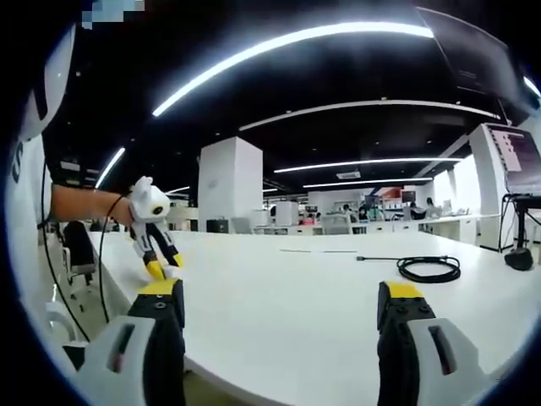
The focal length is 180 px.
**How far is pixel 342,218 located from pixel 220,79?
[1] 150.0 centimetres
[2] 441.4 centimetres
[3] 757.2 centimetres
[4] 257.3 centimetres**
[4]

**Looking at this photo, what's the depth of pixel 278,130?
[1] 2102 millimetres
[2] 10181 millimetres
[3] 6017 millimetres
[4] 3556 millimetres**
[4]

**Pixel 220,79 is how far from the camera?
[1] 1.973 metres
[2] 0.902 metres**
[1]

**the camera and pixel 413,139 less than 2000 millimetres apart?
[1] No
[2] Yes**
[1]

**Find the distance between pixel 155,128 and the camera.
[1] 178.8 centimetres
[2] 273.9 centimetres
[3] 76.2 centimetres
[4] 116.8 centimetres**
[2]

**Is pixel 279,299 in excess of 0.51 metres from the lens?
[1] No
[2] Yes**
[1]

